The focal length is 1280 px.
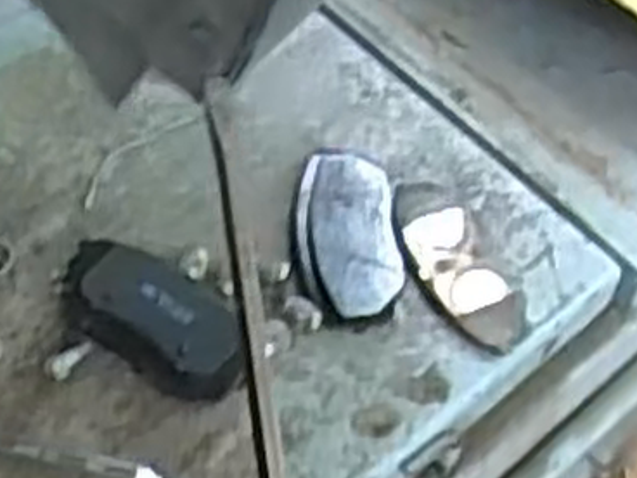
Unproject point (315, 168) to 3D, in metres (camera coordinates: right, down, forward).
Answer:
(-0.002, -0.049, 0.905)

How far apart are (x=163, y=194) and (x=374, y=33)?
22.5cm

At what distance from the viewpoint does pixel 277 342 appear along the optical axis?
84.4 cm

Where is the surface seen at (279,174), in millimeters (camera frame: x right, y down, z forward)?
(-29, -48, 943)

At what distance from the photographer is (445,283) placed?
87.7 centimetres

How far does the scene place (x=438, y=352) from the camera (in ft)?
2.798

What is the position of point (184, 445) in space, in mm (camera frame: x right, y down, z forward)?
(-85, 130, 810)

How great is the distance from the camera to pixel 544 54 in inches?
40.24

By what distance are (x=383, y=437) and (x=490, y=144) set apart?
25.6 cm

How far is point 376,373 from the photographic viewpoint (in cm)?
84.7

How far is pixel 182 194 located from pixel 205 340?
0.141 metres

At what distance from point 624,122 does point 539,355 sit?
222 mm

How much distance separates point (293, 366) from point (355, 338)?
47mm

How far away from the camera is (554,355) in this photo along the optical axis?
89.7 centimetres

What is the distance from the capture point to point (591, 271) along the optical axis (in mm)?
904

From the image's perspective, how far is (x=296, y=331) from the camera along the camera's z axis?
0.851 m

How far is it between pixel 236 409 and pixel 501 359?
17.9 centimetres

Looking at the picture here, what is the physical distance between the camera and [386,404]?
836mm

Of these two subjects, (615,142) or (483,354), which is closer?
(483,354)

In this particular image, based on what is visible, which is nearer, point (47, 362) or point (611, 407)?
point (47, 362)

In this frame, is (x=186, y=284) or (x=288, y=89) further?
(x=288, y=89)
